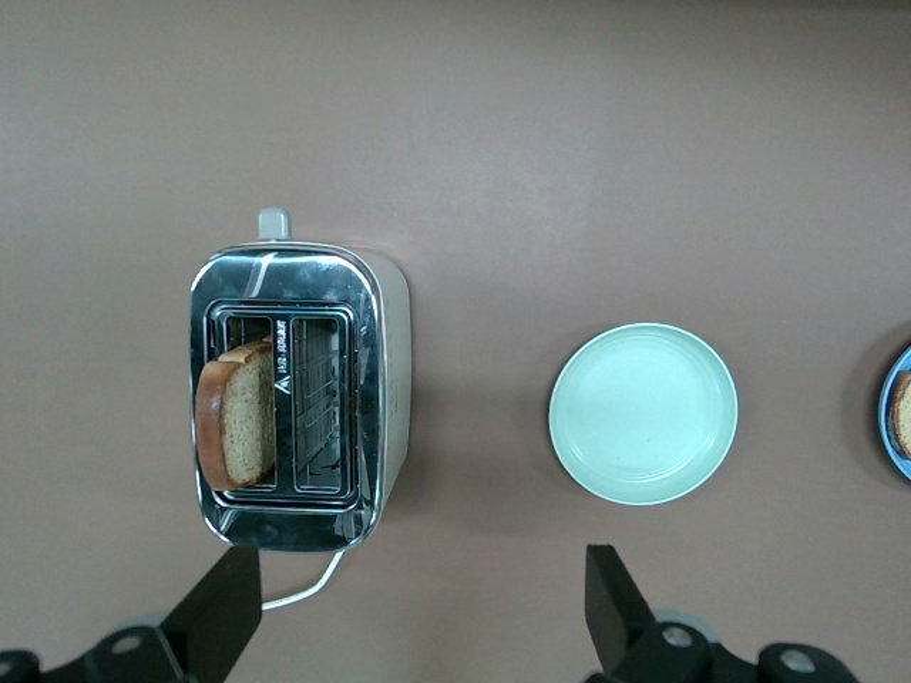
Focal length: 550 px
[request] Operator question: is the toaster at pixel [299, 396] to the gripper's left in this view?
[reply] Yes.
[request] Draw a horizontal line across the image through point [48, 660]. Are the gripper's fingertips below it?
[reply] No.
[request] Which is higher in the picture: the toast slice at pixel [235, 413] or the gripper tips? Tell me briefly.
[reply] In the picture, the toast slice at pixel [235, 413] appears higher than the gripper tips.
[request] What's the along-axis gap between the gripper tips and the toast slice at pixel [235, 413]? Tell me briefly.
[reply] Close to 0.237 m.
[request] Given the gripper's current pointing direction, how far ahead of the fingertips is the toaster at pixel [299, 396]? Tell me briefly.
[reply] 0.277 m ahead.
